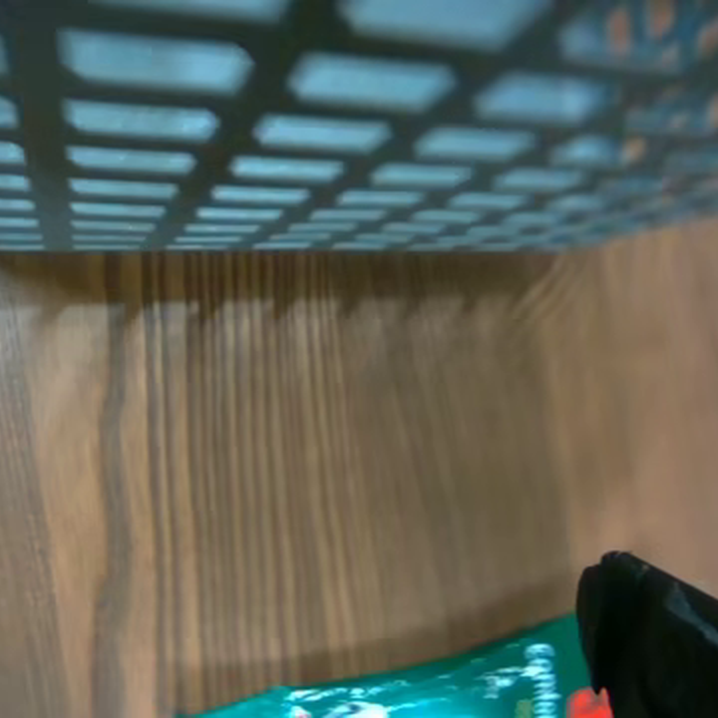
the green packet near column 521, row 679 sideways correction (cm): right: 12.2
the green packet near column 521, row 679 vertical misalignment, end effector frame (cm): down: 21.6
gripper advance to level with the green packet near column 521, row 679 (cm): 15.1
